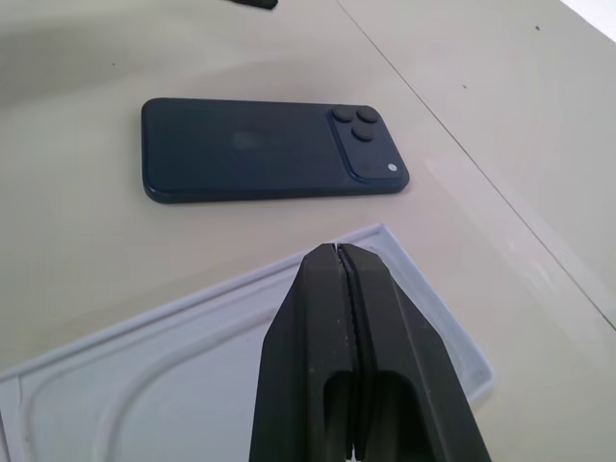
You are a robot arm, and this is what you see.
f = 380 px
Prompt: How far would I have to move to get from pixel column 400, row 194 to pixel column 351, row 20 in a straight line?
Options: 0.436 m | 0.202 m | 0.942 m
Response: 0.202 m

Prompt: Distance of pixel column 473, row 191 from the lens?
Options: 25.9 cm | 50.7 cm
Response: 25.9 cm

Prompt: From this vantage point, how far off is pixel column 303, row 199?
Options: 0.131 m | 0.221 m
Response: 0.221 m

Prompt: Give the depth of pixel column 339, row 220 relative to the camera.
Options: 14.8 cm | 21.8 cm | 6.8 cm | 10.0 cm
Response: 21.8 cm

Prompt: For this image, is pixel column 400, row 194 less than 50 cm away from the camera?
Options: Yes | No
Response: Yes

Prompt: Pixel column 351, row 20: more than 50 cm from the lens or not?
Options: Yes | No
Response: No

